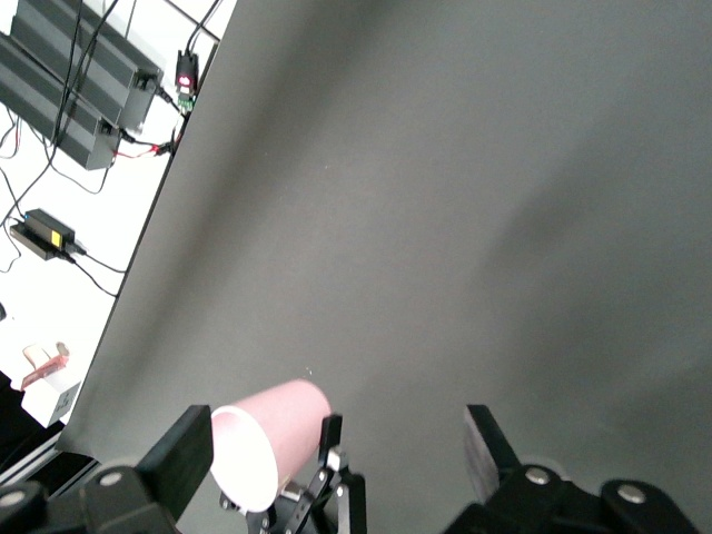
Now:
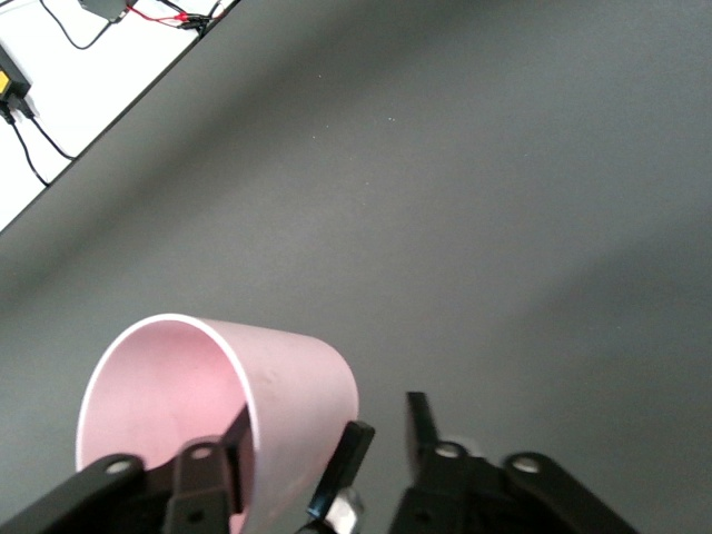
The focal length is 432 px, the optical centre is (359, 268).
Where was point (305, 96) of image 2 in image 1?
[261, 172]
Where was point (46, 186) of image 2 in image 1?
[114, 298]
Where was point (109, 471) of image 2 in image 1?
on the gripper
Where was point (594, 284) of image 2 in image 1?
[517, 232]
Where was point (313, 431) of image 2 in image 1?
[300, 429]
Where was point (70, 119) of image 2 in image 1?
[111, 245]
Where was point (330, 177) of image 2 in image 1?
[304, 222]
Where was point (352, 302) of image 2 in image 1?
[356, 304]
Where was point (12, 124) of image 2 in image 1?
[74, 263]
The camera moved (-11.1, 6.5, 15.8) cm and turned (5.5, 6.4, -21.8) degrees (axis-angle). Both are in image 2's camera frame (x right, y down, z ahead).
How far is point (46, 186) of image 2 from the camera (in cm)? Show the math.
Match in image 1: (114, 298)
Lens distortion: small
With the camera's turn undone = (114, 298) rotated by (-5.5, -6.4, 21.8) degrees = (45, 233)
Disparity in y = 233 - 186 = 47 px
Pixels from centre = 233 - 268 = -35 px
Depth = (focal length * move down - pixels from centre * move ahead) / disparity = (432 * 6.5 - (-35) * 15.8) / 47 = (2808 - (-553)) / 47 = 3361 / 47 = 71.5 cm
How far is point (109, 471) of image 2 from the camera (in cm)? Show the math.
Match in image 1: it moves with the camera, so can't triangulate
Depth ~ 10.5 cm
